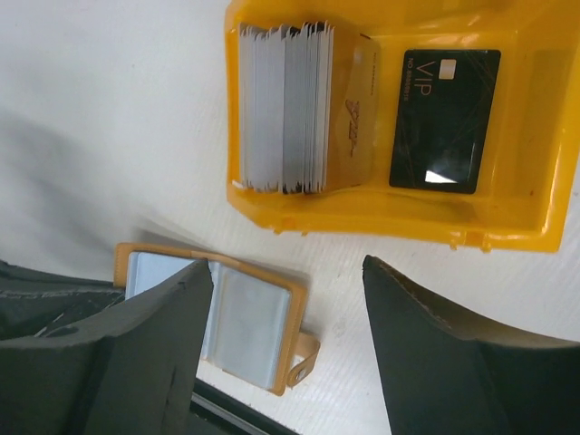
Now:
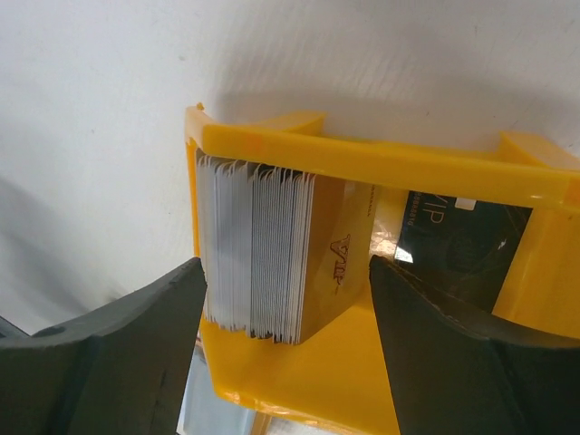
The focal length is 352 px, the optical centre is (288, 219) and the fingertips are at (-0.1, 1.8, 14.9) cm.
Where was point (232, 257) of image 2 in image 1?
[267, 117]
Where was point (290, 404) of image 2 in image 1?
[323, 220]
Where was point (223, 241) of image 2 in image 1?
[260, 104]
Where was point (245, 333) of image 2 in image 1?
[278, 190]
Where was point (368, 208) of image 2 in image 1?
[371, 86]
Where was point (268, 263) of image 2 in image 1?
[298, 115]
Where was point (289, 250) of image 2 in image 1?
[315, 99]
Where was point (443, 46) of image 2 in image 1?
out of view
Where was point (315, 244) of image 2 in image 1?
[335, 92]
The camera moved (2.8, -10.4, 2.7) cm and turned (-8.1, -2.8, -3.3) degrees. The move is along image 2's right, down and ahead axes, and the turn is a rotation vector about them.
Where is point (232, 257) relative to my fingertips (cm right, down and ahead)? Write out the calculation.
Same point in image 1: (267, 117)
Lens distortion: small
With the camera's turn undone = (267, 117) rotated by (8.1, 2.8, 3.3) degrees = (291, 60)
Parallax in y = 60 - 257 = -197 px
Pixels from centre = 60 - 219 = -159 px
Depth = (focal length × move down - pixels from centre × move ahead) / parallax = (352 × (-10.4) - (-159) × 2.7) / (-197) = (-3660.8 - (-429.3)) / (-197) = -3231.5 / (-197) = 16.4 cm
Right of the camera = (x - centre x) × depth / focal length = (232 - 288) × 16.4 / 352 = -2.6 cm
Down from the camera = (y - centre y) × depth / focal length = (257 - 219) × 16.4 / 352 = 1.8 cm
From the fingertips = (right, down, depth) - fingertips = (-2.6, 1.8, 16.4) - (-0.1, 1.8, 14.9) = (-2.5, 0.0, 1.5) cm
If I closed now, would that point be between the fingertips? maybe
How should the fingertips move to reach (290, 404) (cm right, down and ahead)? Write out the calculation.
Same point in image 1: (323, 220)
Lens distortion: small
With the camera's turn undone = (323, 220) rotated by (8.1, 2.8, 3.3) degrees = (342, 172)
Parallax in y = 172 - 404 = -232 px
Pixels from centre = 172 - 219 = -47 px
Depth = (focal length × move down - pixels from centre × move ahead) / parallax = (352 × (-10.4) - (-47) × 2.7) / (-232) = (-3660.8 - (-126.9)) / (-232) = -3533.9 / (-232) = 15.2 cm
Right of the camera = (x - centre x) × depth / focal length = (290 - 288) × 15.2 / 352 = 0.1 cm
Down from the camera = (y - centre y) × depth / focal length = (404 - 219) × 15.2 / 352 = 8.0 cm
From the fingertips = (right, down, depth) - fingertips = (0.1, 8.0, 15.2) - (-0.1, 1.8, 14.9) = (0.2, 6.2, 0.3) cm
If I closed now, would that point be between the fingertips? no
